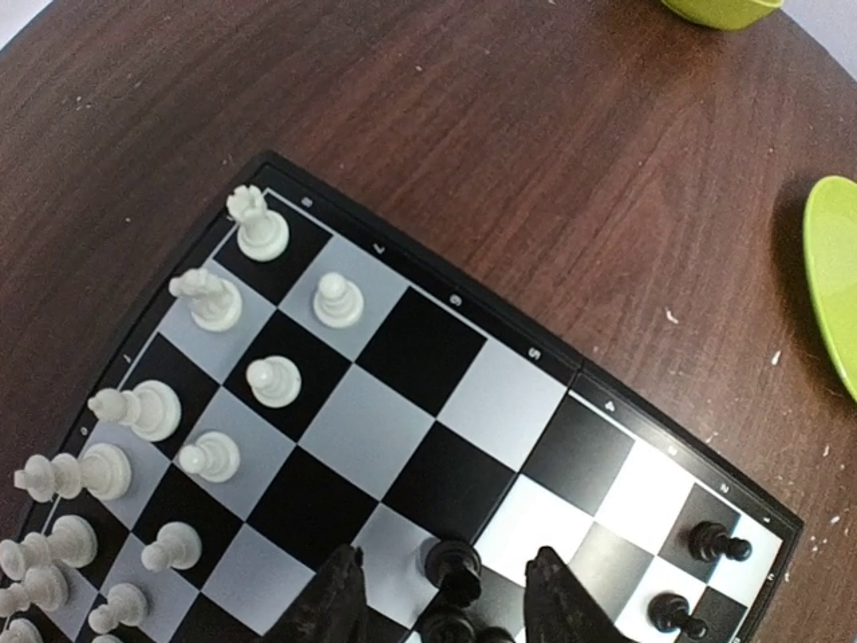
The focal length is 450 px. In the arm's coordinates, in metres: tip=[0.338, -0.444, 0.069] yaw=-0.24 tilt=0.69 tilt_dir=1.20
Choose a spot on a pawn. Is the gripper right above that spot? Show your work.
Pawn: at (272, 375)
Spot straight below the gripper: (430, 535)
Gap right in the image: about -0.046 m
Gap up in the image: about 0.045 m
Image right, in the arm's axes = (cos(yaw), sin(yaw)) = (cos(-0.24), sin(-0.24)) = (0.971, -0.238)
Image up, in the arm's axes = (-sin(yaw), cos(yaw)) = (0.238, 0.971)
Move = gap right * image right + gap up * image up = -0.046 * (0.971, -0.238) + 0.045 * (0.238, 0.971) = (-0.034, 0.055) m
New position = tip + move = (0.338, -0.444) + (-0.034, 0.055) = (0.304, -0.389) m
Length of the move = sqrt((-0.034)^2 + 0.055^2) = 0.065 m
Lined up (within 0.02 m)? 0.065 >= 0.02, so no
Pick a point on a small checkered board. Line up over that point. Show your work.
Small checkered board: at (445, 418)
Spot straight below the gripper: (430, 535)
Gap right in the image: about 0.004 m
Gap up in the image: about 0.037 m
Image right, in the arm's axes = (cos(yaw), sin(yaw)) = (cos(-0.24), sin(-0.24)) = (0.971, -0.238)
Image up, in the arm's axes = (-sin(yaw), cos(yaw)) = (0.238, 0.971)
Move = gap right * image right + gap up * image up = 0.004 * (0.971, -0.238) + 0.037 * (0.238, 0.971) = (0.013, 0.035) m
New position = tip + move = (0.338, -0.444) + (0.013, 0.035) = (0.351, -0.409) m
Length of the move = sqrt(0.013^2 + 0.035^2) = 0.037 m
Lined up before moving (within 0.02 m)? 0.037 >= 0.02, so no
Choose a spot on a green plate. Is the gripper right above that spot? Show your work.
Green plate: at (832, 302)
Spot straight below the gripper: (430, 535)
Gap right in the image: about 0.226 m
Gap up in the image: about 0.094 m
Image right, in the arm's axes = (cos(yaw), sin(yaw)) = (cos(-0.24), sin(-0.24)) = (0.971, -0.238)
Image up, in the arm's axes = (-sin(yaw), cos(yaw)) = (0.238, 0.971)
Move = gap right * image right + gap up * image up = 0.226 * (0.971, -0.238) + 0.094 * (0.238, 0.971) = (0.242, 0.037) m
New position = tip + move = (0.338, -0.444) + (0.242, 0.037) = (0.580, -0.407) m
Length of the move = sqrt(0.242^2 + 0.037^2) = 0.245 m
Lined up (within 0.02 m)? 0.245 >= 0.02, so no
